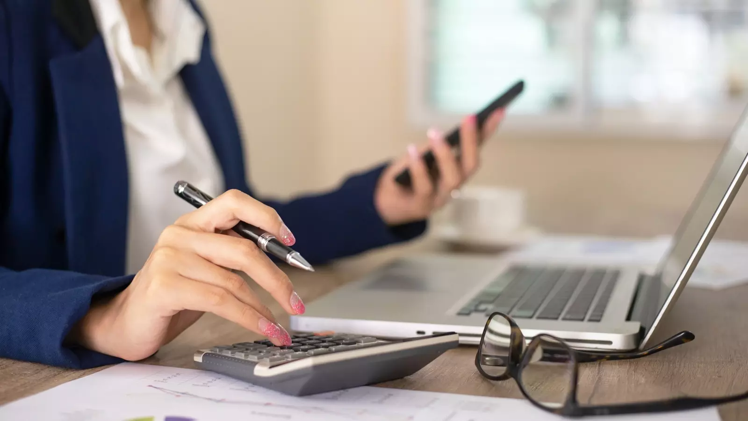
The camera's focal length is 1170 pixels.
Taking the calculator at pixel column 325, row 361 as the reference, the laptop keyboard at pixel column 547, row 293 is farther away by 234 millimeters.
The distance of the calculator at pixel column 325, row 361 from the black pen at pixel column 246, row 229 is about 130 millimeters.
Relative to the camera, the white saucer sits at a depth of 1377 millimeters.
